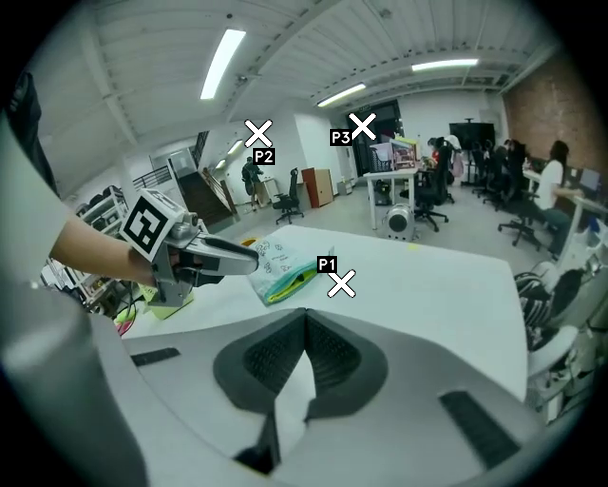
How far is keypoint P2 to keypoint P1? Best guess: 514 cm.
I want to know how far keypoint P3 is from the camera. Approximately 426 cm.
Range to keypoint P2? Roughly 377 cm from the viewpoint.
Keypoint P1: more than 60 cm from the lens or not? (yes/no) no
